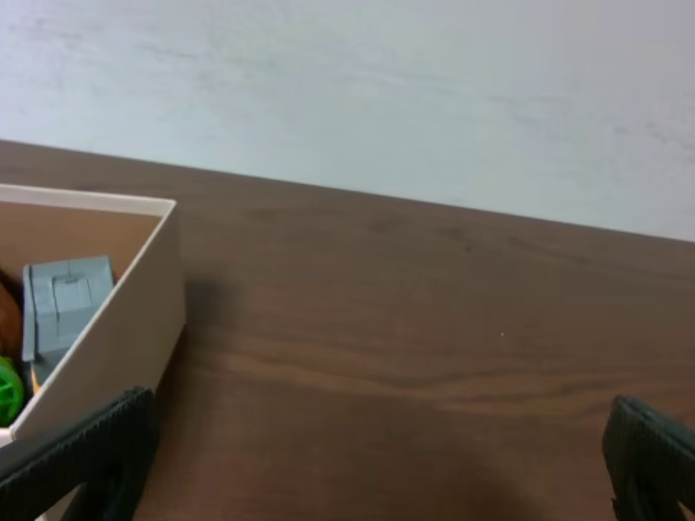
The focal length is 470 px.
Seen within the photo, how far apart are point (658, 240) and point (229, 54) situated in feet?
1.910

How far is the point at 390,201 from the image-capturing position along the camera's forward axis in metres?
0.600

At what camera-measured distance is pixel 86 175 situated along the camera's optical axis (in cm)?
56.6

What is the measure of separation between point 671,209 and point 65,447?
69.3 centimetres

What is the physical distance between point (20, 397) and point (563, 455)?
32.0 centimetres

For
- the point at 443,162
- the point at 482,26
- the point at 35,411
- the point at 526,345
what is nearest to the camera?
the point at 35,411

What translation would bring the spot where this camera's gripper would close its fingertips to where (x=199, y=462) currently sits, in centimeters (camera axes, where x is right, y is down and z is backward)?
(-8.9, 8.0, -17.6)

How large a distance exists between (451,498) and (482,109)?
0.426 m

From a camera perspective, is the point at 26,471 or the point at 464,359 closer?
the point at 26,471

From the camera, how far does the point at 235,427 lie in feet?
0.961

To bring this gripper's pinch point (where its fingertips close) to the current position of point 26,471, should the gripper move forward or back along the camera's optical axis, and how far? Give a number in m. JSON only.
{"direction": "back", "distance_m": 0.032}

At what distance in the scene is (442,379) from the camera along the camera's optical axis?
34.4cm

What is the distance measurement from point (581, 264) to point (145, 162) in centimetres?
55.0

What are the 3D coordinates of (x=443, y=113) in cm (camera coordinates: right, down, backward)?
(11.4, -17.2, -54.4)

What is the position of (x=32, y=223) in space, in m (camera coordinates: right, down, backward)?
(-0.202, -0.024, -0.312)

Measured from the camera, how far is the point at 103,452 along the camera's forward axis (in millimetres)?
79

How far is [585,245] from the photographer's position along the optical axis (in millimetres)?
557

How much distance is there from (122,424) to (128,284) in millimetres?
176

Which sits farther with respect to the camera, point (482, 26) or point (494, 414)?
point (482, 26)

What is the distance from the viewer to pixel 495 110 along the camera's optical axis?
1.763ft

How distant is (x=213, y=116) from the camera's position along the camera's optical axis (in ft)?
1.880

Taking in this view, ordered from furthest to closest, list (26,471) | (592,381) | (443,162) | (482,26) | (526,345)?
1. (443,162)
2. (482,26)
3. (526,345)
4. (592,381)
5. (26,471)

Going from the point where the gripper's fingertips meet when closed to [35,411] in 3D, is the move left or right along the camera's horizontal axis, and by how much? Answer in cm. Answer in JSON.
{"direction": "left", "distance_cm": 11.5}

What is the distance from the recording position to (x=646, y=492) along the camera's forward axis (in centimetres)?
8.4

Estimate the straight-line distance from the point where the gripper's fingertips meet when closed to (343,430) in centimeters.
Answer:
21.7

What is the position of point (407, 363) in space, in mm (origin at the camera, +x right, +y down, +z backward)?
(46, 79, -355)

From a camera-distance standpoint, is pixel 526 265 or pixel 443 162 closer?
pixel 526 265
